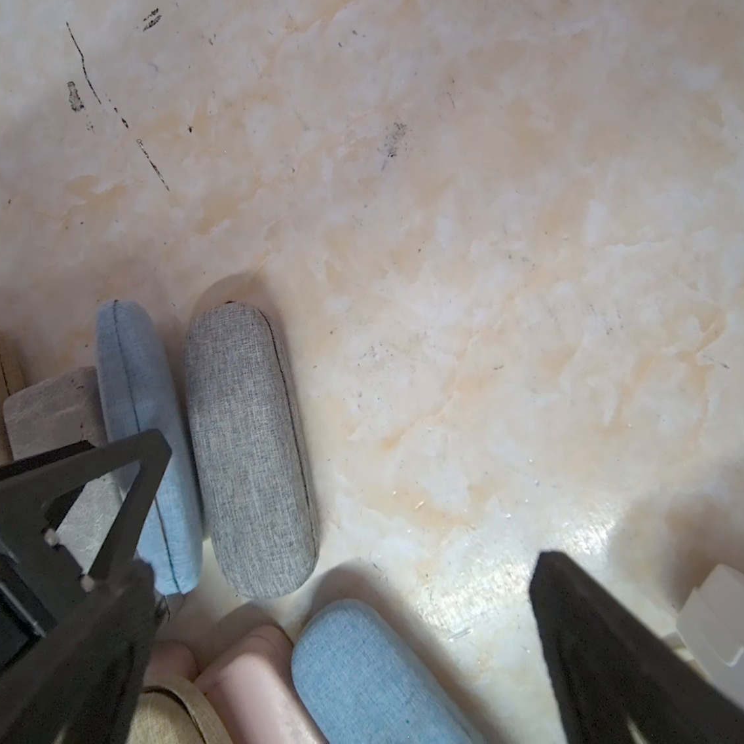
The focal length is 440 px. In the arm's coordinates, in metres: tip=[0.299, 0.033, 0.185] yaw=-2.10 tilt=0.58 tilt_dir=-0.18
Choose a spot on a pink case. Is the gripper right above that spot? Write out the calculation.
Pink case: pixel (247, 682)
Where the gripper would land: (406, 460)
Offset right in the image ≈ -0.089 m
Offset up in the image ≈ -0.118 m
Image right, in the arm's axes = (cos(yaw), sin(yaw)) = (cos(-2.10), sin(-2.10)) = (-0.505, -0.863)
Image up, in the arm's axes = (-sin(yaw), cos(yaw)) = (0.863, -0.505)
Move = offset right × image right + offset up × image up = -0.089 × (-0.505, -0.863) + (-0.118) × (0.863, -0.505) = (-0.057, 0.136) m
Goal = tip + move = (0.299, 0.033) + (-0.057, 0.136) = (0.242, 0.169) m
Distance to move = √((-0.057)² + 0.136²) = 0.147 m
Lined up (within 0.02 m)? 0.147 ≥ 0.02, so no
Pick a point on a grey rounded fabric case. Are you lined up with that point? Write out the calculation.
Grey rounded fabric case: pixel (242, 407)
Where the gripper would land: (406, 460)
Offset right in the image ≈ -0.091 m
Offset up in the image ≈ 0.030 m
Image right, in the arm's axes = (cos(yaw), sin(yaw)) = (cos(-2.10), sin(-2.10)) = (-0.505, -0.863)
Image up, in the arm's axes = (-sin(yaw), cos(yaw)) = (0.863, -0.505)
Move = offset right × image right + offset up × image up = -0.091 × (-0.505, -0.863) + 0.030 × (0.863, -0.505) = (0.072, 0.063) m
Goal = tip + move = (0.299, 0.033) + (0.072, 0.063) = (0.371, 0.096) m
Distance to move = √(0.072² + 0.063²) = 0.096 m
Lined up (within 0.02 m)? 0.096 ≥ 0.02, so no
